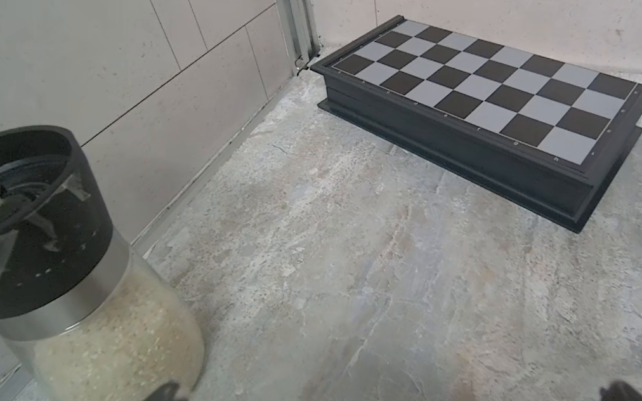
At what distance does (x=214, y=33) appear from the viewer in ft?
1.413

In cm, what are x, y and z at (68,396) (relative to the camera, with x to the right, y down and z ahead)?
(-10.3, 7.5, 20.7)

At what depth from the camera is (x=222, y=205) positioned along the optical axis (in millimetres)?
337

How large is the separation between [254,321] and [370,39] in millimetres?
266

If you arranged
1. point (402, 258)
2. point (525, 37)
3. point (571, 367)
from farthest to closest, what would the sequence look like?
point (525, 37) → point (402, 258) → point (571, 367)

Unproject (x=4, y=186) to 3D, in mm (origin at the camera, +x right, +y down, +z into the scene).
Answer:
(-117, -7, 184)

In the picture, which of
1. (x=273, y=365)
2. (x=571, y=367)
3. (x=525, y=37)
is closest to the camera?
(x=571, y=367)

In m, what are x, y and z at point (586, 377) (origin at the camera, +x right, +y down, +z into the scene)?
(0.130, 0.081, 0.196)

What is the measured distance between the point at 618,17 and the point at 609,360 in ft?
1.054

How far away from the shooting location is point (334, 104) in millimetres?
394

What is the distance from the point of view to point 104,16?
1.113 feet

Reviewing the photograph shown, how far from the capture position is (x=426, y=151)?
324mm

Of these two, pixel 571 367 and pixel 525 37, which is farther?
pixel 525 37

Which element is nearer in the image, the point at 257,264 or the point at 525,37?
the point at 257,264

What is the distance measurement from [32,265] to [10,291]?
0.42 inches

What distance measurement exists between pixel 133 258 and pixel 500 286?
0.628ft

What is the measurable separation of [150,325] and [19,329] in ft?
0.155

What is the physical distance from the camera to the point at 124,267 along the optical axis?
201 mm

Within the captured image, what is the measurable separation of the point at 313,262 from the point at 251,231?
5.6 centimetres

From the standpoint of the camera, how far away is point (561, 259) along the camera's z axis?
0.790 ft

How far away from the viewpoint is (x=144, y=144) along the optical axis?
1.284 ft

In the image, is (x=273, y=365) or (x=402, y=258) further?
(x=402, y=258)

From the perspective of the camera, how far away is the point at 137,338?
0.207 m
